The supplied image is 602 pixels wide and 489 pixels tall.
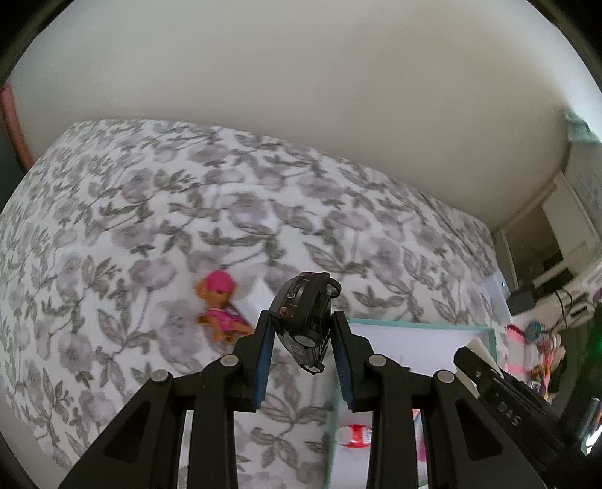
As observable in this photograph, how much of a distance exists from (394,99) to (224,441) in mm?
486

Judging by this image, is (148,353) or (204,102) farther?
(204,102)

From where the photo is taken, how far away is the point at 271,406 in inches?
8.25

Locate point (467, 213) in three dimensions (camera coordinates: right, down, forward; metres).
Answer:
(0.440, -0.120, 0.486)

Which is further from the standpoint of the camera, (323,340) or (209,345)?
(209,345)

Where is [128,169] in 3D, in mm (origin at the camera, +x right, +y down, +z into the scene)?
(-313, -163, 312)

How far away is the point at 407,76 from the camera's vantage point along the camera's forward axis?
28.5cm

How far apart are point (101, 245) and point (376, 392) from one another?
0.357 meters

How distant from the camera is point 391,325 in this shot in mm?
260

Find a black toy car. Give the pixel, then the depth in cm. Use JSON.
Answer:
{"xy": [306, 319], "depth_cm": 10.1}

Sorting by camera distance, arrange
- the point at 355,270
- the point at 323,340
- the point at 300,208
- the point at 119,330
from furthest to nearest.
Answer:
the point at 300,208, the point at 355,270, the point at 119,330, the point at 323,340

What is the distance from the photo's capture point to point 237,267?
0.906 ft

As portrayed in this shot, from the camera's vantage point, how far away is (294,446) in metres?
0.190

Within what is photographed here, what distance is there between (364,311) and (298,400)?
0.450 ft

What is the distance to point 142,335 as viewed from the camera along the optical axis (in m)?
0.210

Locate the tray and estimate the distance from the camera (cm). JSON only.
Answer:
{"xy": [408, 345], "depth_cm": 26.9}

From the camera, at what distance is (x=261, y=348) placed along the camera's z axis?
3.52 inches

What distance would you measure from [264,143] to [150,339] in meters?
0.376

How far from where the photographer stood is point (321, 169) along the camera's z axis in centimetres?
39.0
